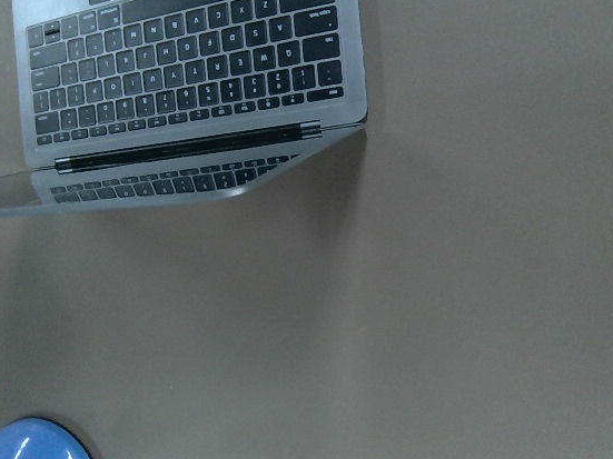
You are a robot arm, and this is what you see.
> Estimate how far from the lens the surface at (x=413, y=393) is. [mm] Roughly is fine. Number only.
358
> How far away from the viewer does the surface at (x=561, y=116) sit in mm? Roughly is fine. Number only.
315
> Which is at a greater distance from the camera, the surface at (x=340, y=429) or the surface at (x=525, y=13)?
surface at (x=340, y=429)
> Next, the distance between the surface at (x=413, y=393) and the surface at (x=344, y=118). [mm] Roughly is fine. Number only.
198
